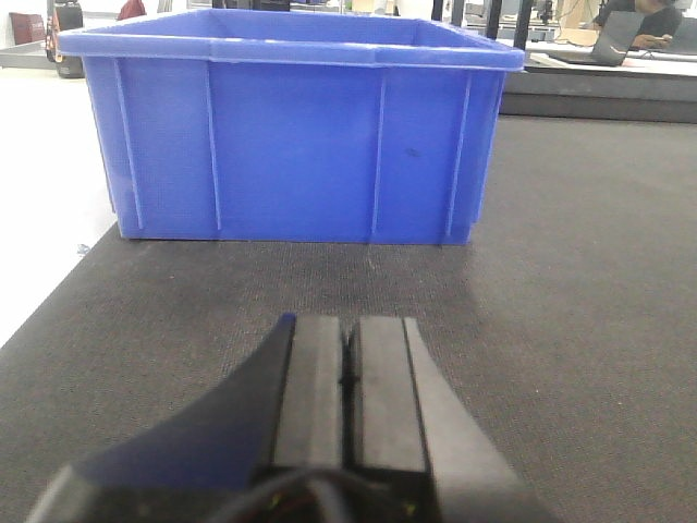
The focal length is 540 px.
[request] If you measured from the camera, would the point at <304, 448> or the point at <638, 286> be closer?
[reply] the point at <304, 448>
[request] distance from camera to the point at <600, 100>? (in cm)
[reply] 103.6 cm
[request] camera to the point at <410, 216> distance pls
(in cm)
[reply] 48.0 cm
[request] The point at <260, 112> closer than 100 cm to the lens?
[reply] yes
